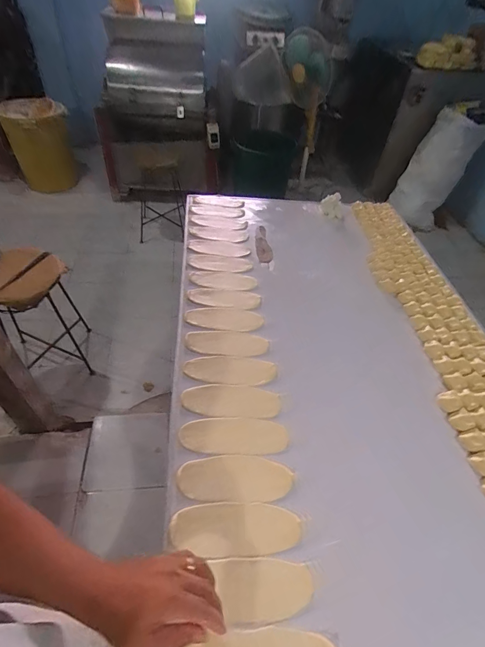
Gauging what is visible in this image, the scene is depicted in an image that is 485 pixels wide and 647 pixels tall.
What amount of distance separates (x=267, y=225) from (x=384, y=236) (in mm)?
387

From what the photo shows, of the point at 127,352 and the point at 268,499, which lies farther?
the point at 127,352

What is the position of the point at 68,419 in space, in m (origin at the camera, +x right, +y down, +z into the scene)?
(-0.731, 0.403, 1.460)

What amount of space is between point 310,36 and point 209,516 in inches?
104.85

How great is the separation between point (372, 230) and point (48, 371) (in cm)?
154.3

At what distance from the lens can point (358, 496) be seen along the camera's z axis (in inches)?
24.43

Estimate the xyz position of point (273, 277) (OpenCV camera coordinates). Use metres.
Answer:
(0.089, -0.131, 0.982)

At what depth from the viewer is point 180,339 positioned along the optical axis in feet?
2.54

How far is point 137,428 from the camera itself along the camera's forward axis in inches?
57.63

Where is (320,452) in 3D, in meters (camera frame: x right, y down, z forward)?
(0.143, 0.236, 0.640)

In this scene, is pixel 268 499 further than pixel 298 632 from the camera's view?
Yes

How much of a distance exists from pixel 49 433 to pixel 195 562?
1214 mm

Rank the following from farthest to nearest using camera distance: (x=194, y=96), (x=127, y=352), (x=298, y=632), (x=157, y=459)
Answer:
(x=194, y=96) → (x=127, y=352) → (x=157, y=459) → (x=298, y=632)

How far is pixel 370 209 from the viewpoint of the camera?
130.0cm

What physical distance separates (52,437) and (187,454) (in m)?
1.03

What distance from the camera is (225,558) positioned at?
0.51m

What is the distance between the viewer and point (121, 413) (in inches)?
59.32

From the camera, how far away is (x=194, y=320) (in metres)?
0.82

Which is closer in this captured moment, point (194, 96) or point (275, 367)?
point (275, 367)

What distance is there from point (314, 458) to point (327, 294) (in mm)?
428

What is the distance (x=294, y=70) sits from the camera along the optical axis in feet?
7.57

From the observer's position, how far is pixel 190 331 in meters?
0.80

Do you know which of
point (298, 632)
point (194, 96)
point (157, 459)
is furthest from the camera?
point (194, 96)
